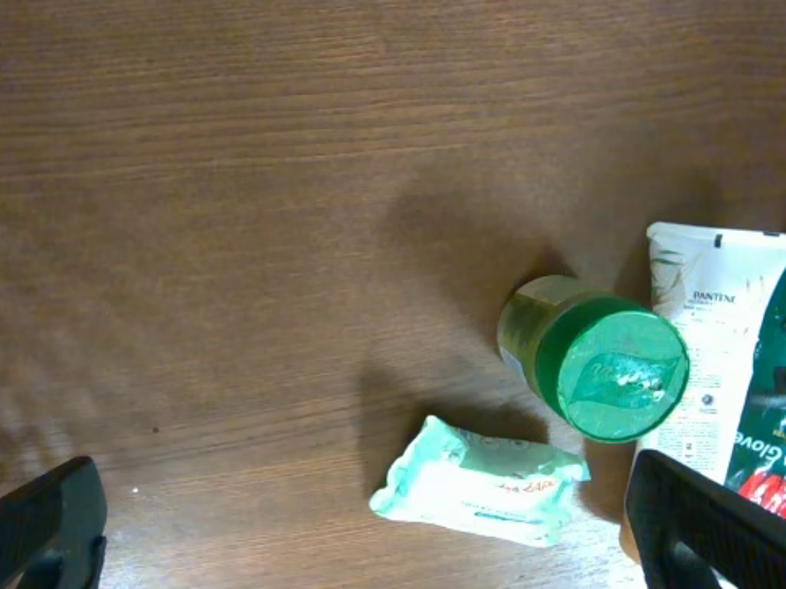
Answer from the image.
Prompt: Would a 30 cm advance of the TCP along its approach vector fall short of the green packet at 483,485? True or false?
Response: false

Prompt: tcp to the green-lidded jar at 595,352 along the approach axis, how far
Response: 13.3 cm from the fingertips.

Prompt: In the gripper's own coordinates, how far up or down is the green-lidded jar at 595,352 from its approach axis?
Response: The gripper should go 5.6 cm down.

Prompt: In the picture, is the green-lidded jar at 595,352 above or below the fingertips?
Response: The green-lidded jar at 595,352 appears above the fingertips in the picture.

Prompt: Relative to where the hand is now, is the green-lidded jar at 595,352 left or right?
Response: Right, judging by the image.

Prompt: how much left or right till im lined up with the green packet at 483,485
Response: 6.5 cm to the right, more or less.

